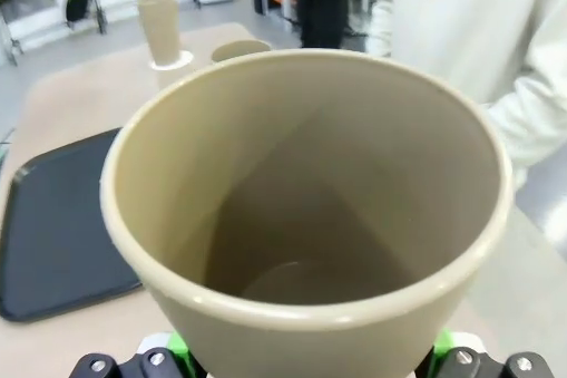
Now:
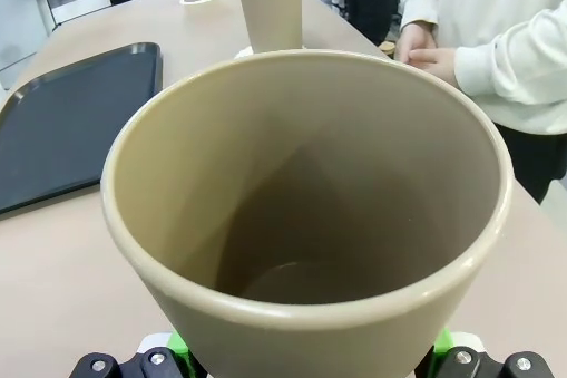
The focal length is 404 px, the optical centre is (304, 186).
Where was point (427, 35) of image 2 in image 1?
hidden
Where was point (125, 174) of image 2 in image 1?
on the gripper
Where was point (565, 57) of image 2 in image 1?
hidden
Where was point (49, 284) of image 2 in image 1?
out of view
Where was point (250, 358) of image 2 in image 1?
on the gripper
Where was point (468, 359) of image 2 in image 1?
on the gripper
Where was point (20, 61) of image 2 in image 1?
out of view
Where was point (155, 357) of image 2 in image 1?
on the gripper
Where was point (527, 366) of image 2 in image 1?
on the gripper
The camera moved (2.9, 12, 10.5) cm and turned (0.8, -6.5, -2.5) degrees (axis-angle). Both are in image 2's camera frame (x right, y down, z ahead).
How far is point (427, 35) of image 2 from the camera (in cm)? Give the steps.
Same point in image 1: hidden, so can't triangulate
Estimated depth ≈ 57.8 cm
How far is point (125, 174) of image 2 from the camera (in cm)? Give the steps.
Same point in image 1: it moves with the camera, so can't triangulate
Estimated depth ≈ 8.2 cm
